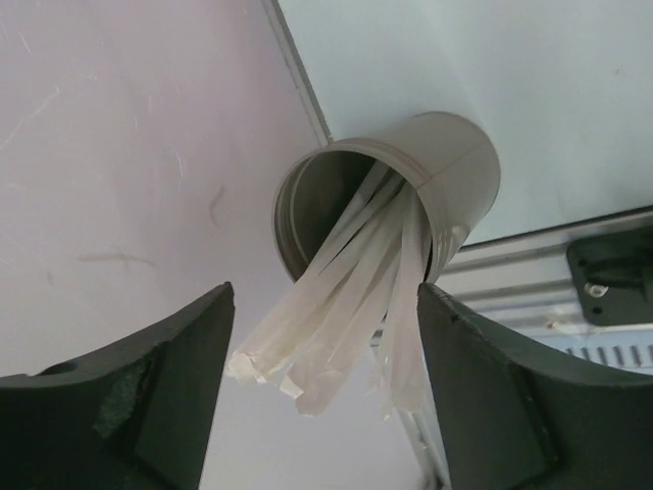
Question: For the spot at pixel <377, 260> and the spot at pixel <306, 463>, whose distance to the camera is larger?
Answer: The spot at pixel <306, 463>, by depth.

Question: is the spot at pixel <343, 345> closer than 160 mm to the camera
Answer: no

Question: How much distance separates the camera from the spot at pixel <191, 149>?
Answer: It's about 314 mm away.

